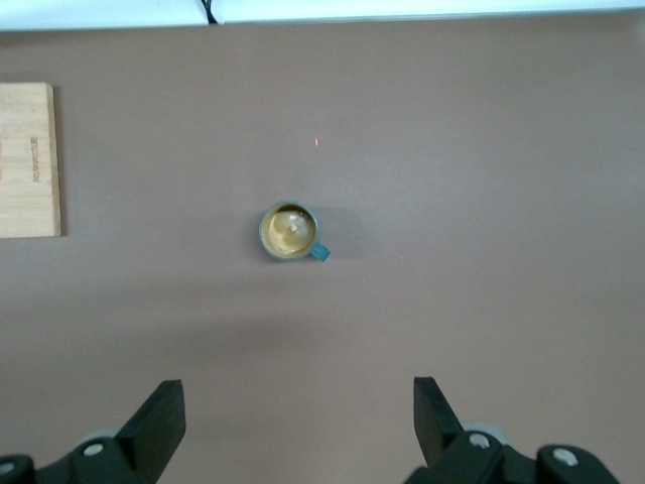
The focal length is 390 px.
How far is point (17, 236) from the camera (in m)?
0.609
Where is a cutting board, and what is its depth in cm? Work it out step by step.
Location: (30, 206)
Opposite edges: (30, 84), (30, 236)
Size in the image = 236 - 84 = 152 px
True size ~ 23.5 cm
Depth = focal length * true size / size in the image = 390 * 23.5 / 152 = 60.3 cm
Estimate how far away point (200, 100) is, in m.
0.615
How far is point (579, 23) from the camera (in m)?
0.623
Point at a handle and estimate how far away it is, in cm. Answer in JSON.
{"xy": [320, 252], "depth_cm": 60.8}
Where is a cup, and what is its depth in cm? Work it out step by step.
Location: (289, 229)
Opposite edges: (294, 201), (294, 259)
Size in the image = 259 - 201 = 58 px
True size ~ 9.1 cm
Depth = focal length * true size / size in the image = 390 * 9.1 / 58 = 61.2 cm
